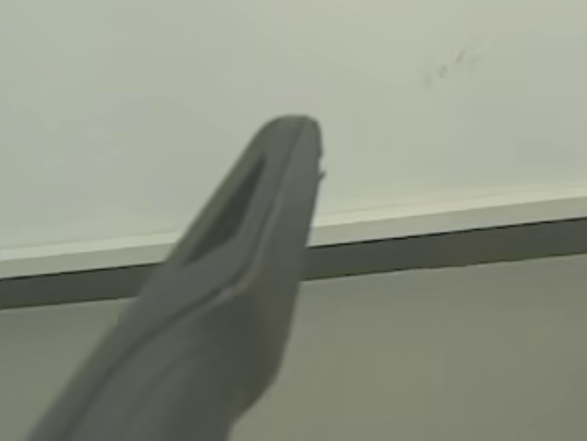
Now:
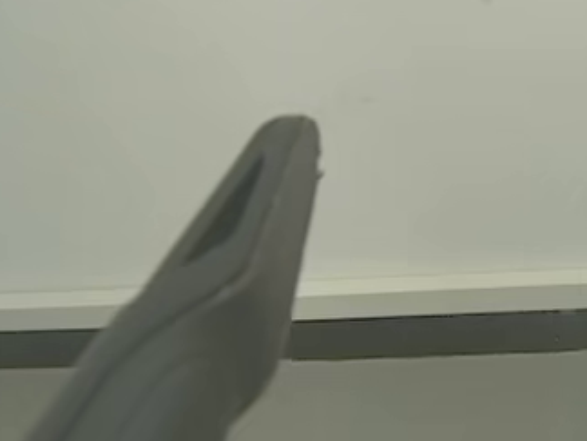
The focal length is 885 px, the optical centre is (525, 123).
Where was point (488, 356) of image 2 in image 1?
[567, 254]
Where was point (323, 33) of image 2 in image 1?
[435, 9]
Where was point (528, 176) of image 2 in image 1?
out of view
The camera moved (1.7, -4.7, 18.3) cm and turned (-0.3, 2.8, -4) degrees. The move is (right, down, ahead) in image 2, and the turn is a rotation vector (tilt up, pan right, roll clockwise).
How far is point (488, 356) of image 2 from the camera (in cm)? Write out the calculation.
In image 1: (567, 254)
Lens distortion: small
Corrected for the turn = (567, 254) rotated by (0.3, -2.8, 4) degrees = (515, 250)
Parallax in y = 250 − 356 = -106 px
Pixels from centre = 250 − 123 = 127 px
Depth = (focal length × move down − pixels from centre × move ahead) / parallax = (885 × (-4.7) − 127 × 18.3) / (-106) = (-4159.5 − 2324.1) / (-106) = -6483.6 / (-106) = 61.2 cm
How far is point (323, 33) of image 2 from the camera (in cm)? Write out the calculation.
In image 1: (435, 9)
Lens distortion: small
Corrected for the turn = (435, 9) rotated by (0.3, -2.8, 4) degrees = (399, -4)
Parallax in x = 399 − 323 = 76 px
Pixels from centre = 399 − 525 = -126 px
Depth = (focal length × move right − pixels from centre × move ahead) / parallax = (885 × 1.7 − (-126) × 18.3) / 76 = (1504.5 − (-2305.8)) / 76 = 3810.3 / 76 = 50.1 cm
